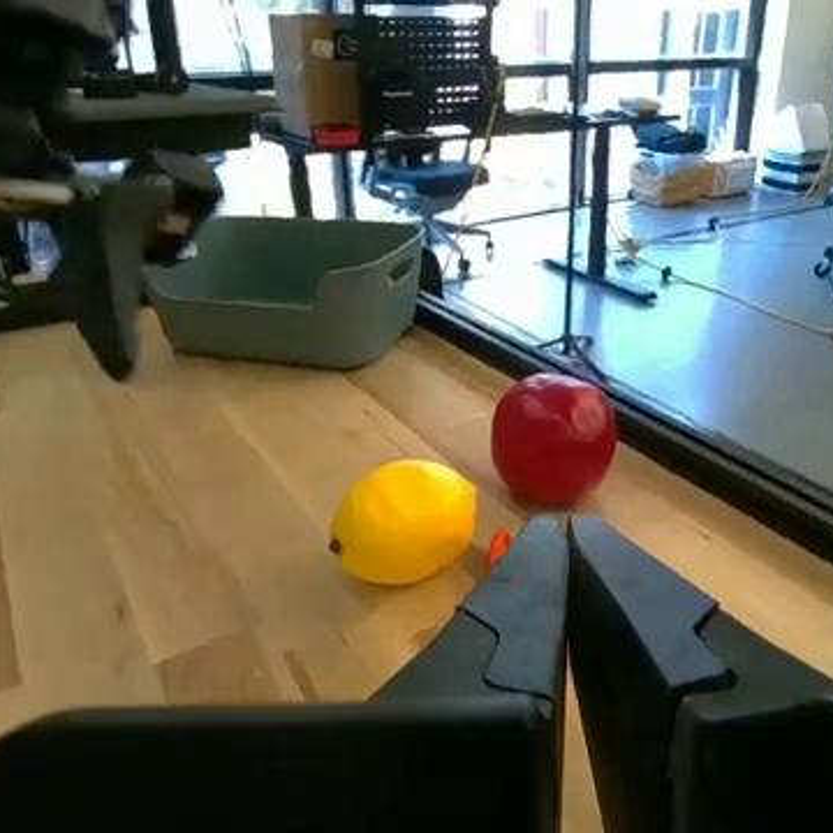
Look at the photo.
When the yellow fruit @ (406,517) is pulled away from the red fruit @ (554,438), which side of the yellow fruit @ (406,517) goes first, left or right?

left

Which way, left or right in the image, would the yellow fruit @ (406,517) be shoved if the red fruit @ (554,438) were pushed straight into it?

left

